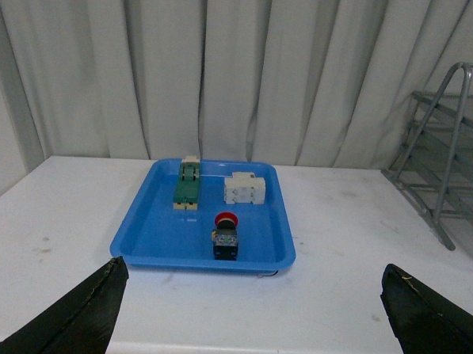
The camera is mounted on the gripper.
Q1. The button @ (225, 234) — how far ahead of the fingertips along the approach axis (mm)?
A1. 297 millimeters.

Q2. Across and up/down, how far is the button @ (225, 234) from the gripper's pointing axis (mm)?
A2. Left by 2 millimeters, down by 215 millimeters.

